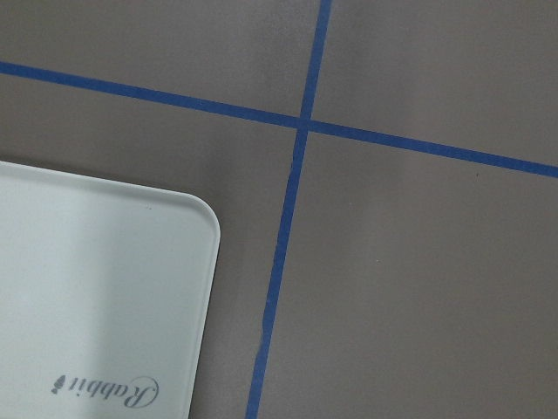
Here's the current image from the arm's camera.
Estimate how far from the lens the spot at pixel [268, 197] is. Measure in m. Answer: 0.356m
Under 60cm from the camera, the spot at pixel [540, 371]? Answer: yes
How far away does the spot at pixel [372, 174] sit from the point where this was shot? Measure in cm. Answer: 36.1cm
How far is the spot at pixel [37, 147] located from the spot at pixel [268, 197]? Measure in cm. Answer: 20.5cm
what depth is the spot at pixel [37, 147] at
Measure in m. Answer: 0.346m
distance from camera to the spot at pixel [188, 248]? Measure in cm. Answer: 34.6cm
